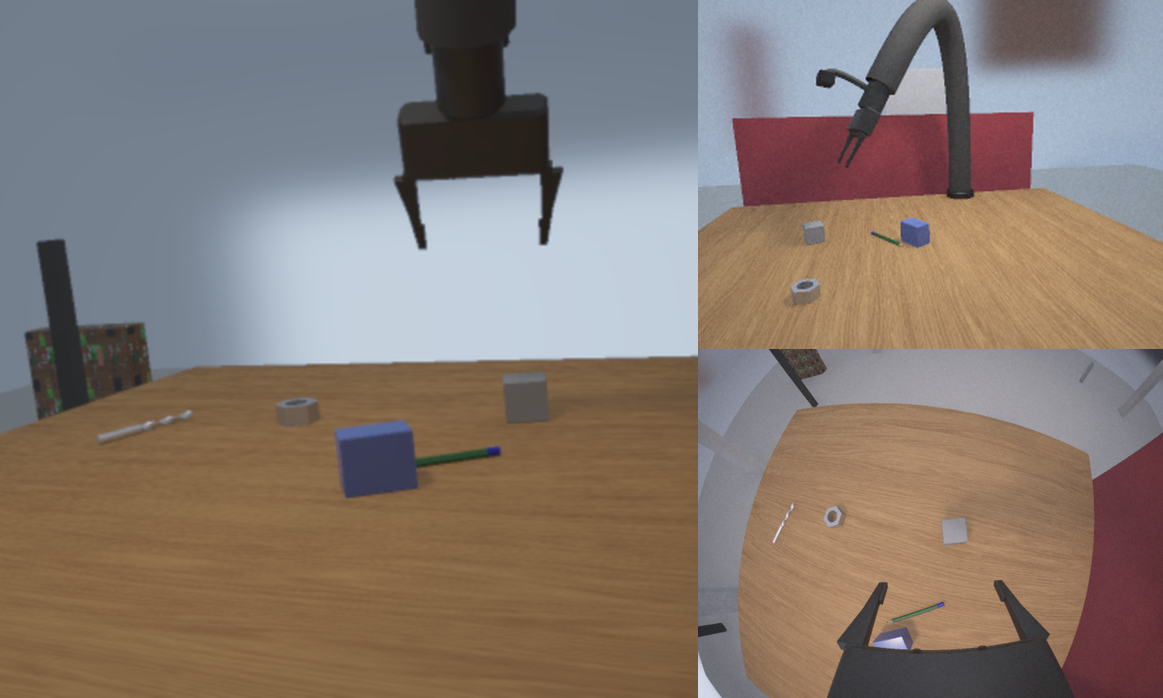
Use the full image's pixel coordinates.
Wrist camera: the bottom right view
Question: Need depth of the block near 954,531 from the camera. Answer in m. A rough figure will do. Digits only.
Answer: 0.29

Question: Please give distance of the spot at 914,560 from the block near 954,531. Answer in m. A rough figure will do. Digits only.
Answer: 0.09

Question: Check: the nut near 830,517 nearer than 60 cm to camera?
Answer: Yes

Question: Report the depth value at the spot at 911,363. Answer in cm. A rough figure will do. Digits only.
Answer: 146

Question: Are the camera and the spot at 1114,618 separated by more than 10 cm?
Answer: Yes

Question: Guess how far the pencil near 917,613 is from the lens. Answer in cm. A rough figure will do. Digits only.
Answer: 30

